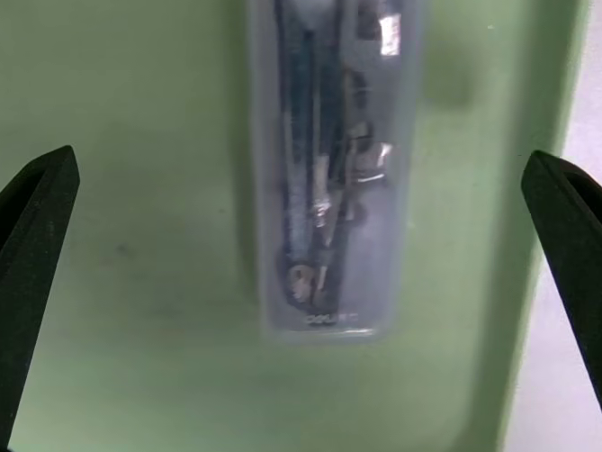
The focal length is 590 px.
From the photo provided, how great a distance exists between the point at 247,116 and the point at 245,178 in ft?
0.06

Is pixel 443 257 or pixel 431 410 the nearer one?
pixel 443 257

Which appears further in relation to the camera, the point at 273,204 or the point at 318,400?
the point at 318,400

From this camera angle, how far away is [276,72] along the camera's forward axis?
4.94 inches

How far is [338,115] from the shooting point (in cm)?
13.1

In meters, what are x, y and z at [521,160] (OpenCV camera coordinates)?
(0.056, -0.017, 0.155)

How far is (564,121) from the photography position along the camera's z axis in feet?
0.49

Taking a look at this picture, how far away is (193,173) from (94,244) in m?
0.04

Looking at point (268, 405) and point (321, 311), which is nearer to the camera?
point (321, 311)

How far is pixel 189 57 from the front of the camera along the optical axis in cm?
13.1

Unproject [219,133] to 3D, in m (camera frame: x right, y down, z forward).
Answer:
(-0.020, -0.023, 0.142)

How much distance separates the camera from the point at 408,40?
0.13 meters

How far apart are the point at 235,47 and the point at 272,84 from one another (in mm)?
14

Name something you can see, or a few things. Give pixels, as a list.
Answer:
- clear plastic case (336, 102)

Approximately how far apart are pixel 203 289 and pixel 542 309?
0.10 metres

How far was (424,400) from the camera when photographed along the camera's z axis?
0.650 feet

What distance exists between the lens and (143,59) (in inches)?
5.09

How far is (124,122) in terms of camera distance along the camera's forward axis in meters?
0.14
